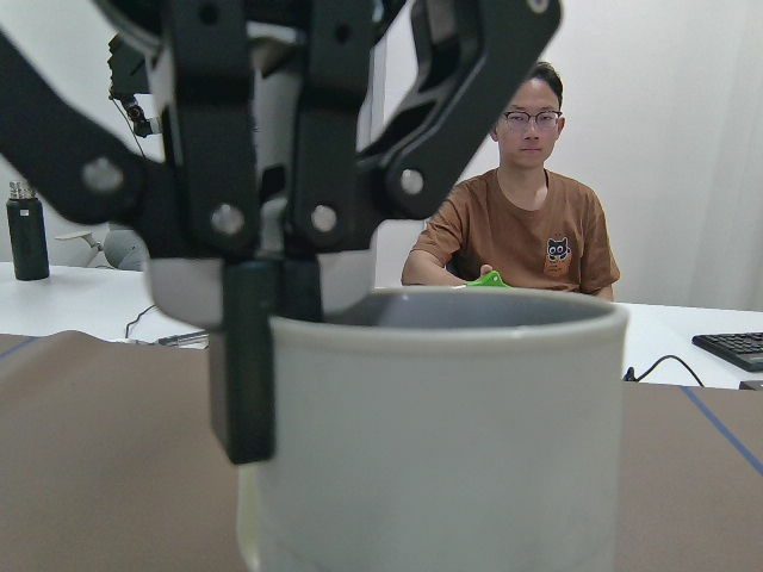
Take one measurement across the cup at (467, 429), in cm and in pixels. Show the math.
Actual size ≈ 7.2 cm
Edges: (275, 429), (620, 429)
Size in pixels = 620 − 275 = 345 px
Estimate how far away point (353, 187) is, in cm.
11.6
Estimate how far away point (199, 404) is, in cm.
55.6
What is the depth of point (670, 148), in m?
2.41
